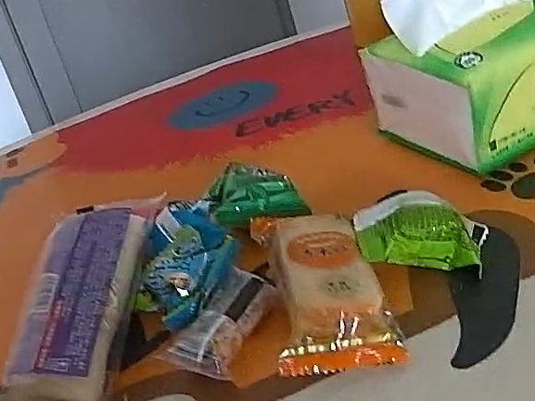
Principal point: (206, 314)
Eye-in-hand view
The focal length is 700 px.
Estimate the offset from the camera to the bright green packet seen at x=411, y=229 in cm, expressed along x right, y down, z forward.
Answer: 8.4, -2.4, 28.4
